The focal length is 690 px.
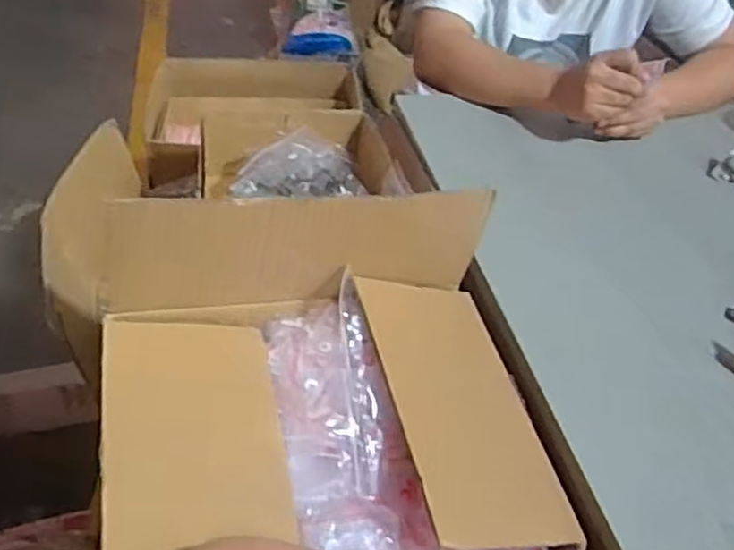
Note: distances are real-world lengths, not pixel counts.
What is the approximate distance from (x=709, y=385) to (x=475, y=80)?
51.1 centimetres

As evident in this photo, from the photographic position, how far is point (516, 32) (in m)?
1.027

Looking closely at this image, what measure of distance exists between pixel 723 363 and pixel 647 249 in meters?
0.189

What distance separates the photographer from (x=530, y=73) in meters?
0.862

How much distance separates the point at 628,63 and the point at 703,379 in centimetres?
37.4

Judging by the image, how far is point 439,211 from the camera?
543 mm

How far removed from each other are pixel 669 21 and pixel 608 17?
89 millimetres

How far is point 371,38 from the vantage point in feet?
8.240

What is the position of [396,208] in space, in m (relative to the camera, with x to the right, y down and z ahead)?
(0.025, -0.053, 0.527)

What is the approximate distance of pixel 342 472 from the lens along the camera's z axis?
497 mm

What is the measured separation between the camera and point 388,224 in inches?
21.23

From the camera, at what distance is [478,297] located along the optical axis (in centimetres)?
63.2

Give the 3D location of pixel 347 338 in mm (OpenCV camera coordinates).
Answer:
(-13, 47, 548)

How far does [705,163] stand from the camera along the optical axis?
835 millimetres

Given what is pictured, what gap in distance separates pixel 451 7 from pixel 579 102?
275mm

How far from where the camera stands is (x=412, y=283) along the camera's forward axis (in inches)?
23.85

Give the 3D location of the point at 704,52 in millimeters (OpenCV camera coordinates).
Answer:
(497, -329, 960)
